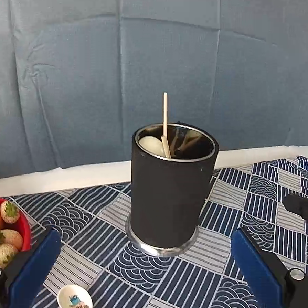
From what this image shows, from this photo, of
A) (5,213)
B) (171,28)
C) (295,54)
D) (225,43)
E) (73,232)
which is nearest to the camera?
(5,213)

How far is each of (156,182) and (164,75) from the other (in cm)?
25.3

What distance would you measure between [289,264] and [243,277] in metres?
0.10

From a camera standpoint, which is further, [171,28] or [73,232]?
[171,28]

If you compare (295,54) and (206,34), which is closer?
(206,34)

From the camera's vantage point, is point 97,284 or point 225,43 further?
point 225,43

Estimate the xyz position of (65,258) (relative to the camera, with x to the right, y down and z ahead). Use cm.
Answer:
(-12.9, 15.1, 26.3)

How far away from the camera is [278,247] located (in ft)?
0.98

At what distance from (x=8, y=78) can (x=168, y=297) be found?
0.45 meters

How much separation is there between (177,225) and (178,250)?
0.06 metres

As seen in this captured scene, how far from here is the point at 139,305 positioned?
21.6cm

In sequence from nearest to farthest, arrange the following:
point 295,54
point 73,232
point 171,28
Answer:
1. point 73,232
2. point 171,28
3. point 295,54

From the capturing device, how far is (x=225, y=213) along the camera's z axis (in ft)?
1.22

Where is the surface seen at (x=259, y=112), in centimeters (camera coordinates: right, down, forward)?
(28.8, -11.7, 52.2)

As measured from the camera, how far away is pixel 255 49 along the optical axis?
0.42 metres

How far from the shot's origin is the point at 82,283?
233mm

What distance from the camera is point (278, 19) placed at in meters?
0.39

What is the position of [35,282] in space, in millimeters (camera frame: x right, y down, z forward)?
(-52, 56, 71)

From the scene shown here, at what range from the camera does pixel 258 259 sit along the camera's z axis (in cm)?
8.0

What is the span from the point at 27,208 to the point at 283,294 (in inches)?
15.69

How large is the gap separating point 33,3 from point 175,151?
35.9cm

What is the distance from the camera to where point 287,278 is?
2.46 inches

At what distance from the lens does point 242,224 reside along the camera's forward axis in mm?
349
